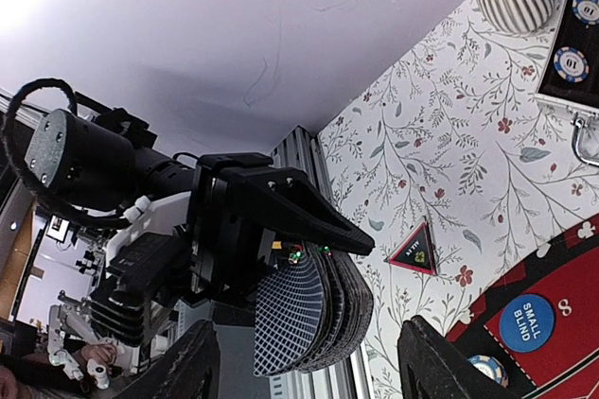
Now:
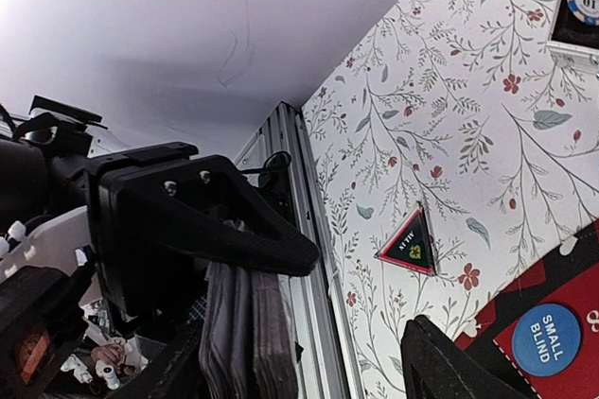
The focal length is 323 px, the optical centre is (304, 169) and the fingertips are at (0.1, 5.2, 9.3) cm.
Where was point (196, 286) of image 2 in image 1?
[256, 269]
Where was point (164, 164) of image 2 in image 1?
[259, 168]
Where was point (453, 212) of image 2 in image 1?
[452, 225]
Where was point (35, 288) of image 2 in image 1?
[170, 248]
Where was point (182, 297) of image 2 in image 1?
[243, 277]
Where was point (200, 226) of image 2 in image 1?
[300, 215]
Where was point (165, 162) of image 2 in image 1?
[258, 167]
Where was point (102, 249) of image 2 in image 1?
[200, 227]
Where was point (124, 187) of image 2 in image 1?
[245, 181]
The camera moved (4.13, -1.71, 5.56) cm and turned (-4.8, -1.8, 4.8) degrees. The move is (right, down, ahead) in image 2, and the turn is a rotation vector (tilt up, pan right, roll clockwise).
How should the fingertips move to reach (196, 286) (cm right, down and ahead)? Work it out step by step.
In image 1: (256, 269)
Lens distortion: too large to triangulate
Depth by eye ≈ 16.6 cm
Right of the camera ≈ -6.0 cm
Down from the camera ≈ 6.6 cm
Offset = (right, down, depth) - fingertips = (-6.0, 6.6, 16.6) - (0.1, 5.2, 9.3) = (-6.1, 1.4, 7.3) cm
Would the fingertips close on that exact spot? no
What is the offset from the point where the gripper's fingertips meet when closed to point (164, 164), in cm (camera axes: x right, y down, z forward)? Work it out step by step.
In image 1: (259, 168)
Lens distortion: too large to triangulate
Depth by eye ≈ 13.7 cm
Right of the camera ≈ -6.3 cm
Down from the camera ≈ -0.3 cm
Offset = (right, down, depth) - fingertips = (-6.3, -0.3, 13.7) - (0.1, 5.2, 9.3) = (-6.4, -5.5, 4.4) cm
Would the fingertips close on that exact spot? no
